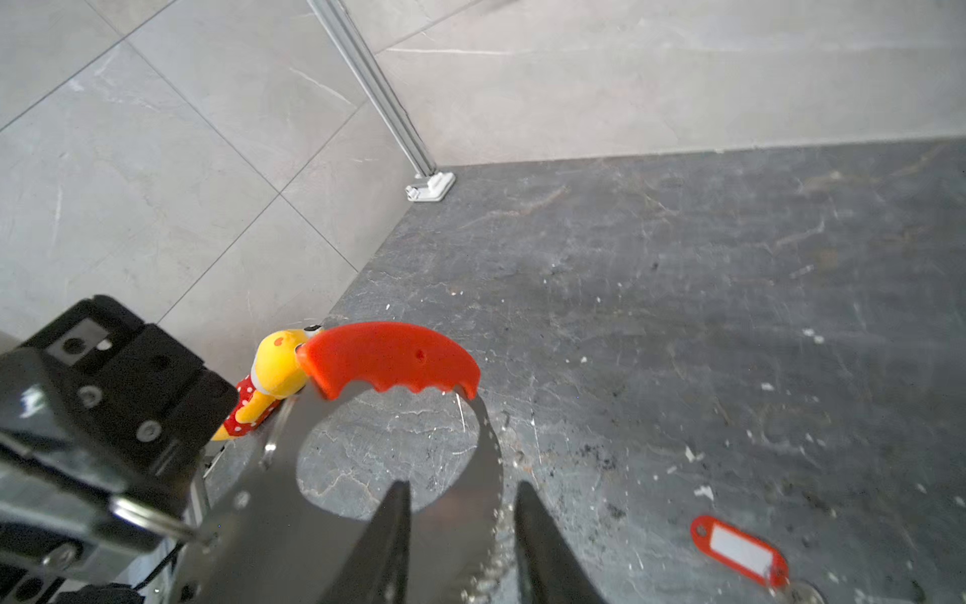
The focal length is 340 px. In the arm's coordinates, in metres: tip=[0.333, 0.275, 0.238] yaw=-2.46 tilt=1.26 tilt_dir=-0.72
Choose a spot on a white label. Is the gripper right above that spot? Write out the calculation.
White label: at (729, 544)
Going straight down, the gripper lands at: (605, 582)
Offset right in the picture ≈ 0.084 m
Offset up in the picture ≈ 0.014 m
Picture right, in the arm's axes = (cos(yaw), sin(yaw)) = (cos(-2.46), sin(-2.46)) = (-0.777, -0.630)
Picture up, in the arm's axes = (-sin(yaw), cos(yaw)) = (0.630, -0.777)
Move = offset right · picture right + offset up · picture up = 0.084 · (-0.777, -0.630) + 0.014 · (0.630, -0.777) = (-0.056, -0.064) m
Goal = tip + move = (0.333, 0.275) + (-0.056, -0.064) = (0.277, 0.211) m
Distance to move = √((-0.056)² + (-0.064)²) = 0.085 m
Lined up (within 0.02 m)? 0.085 ≥ 0.02, so no
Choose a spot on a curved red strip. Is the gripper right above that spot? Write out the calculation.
Curved red strip: at (387, 355)
Going straight down, the gripper lands at: (605, 582)
Offset right in the picture ≈ -0.026 m
Offset up in the picture ≈ 0.047 m
Picture right, in the arm's axes = (cos(yaw), sin(yaw)) = (cos(-2.46), sin(-2.46)) = (-0.777, -0.630)
Picture up, in the arm's axes = (-sin(yaw), cos(yaw)) = (0.630, -0.777)
Move = offset right · picture right + offset up · picture up = -0.026 · (-0.777, -0.630) + 0.047 · (0.630, -0.777) = (0.050, -0.020) m
Goal = tip + move = (0.333, 0.275) + (0.050, -0.020) = (0.383, 0.255) m
Distance to move = √(0.050² + (-0.020)²) = 0.054 m
Lined up (within 0.02 m)? 0.054 ≥ 0.02, so no
